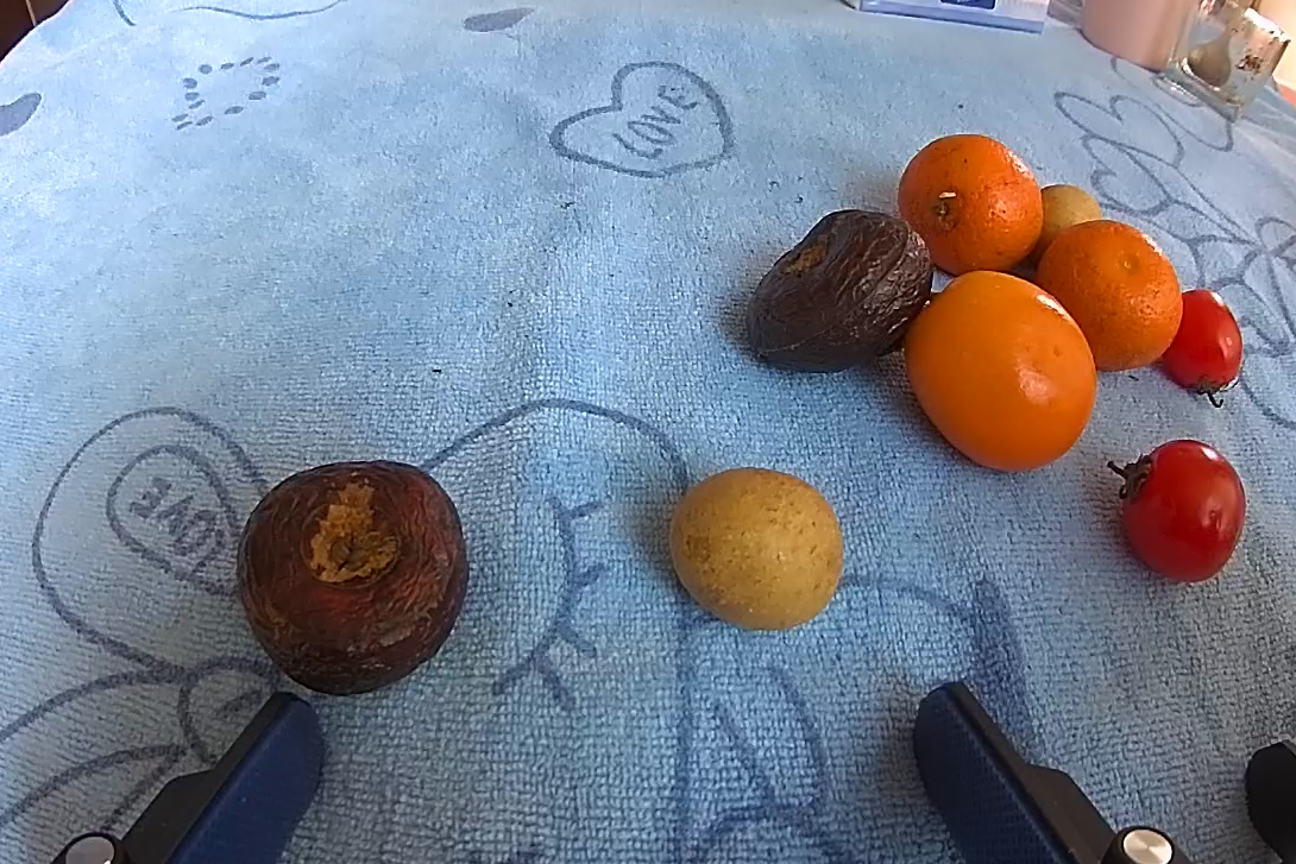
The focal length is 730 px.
Q: Told to pick the object farther right in the photo, which should the robot choose: the yellowish round fruit at <754, 538> or the dark fruit at <351, 571>?
A: the yellowish round fruit
Q: If this image were split down the middle into two tiles, which tile would hold the dark fruit at <351, 571>, left or right?
A: left
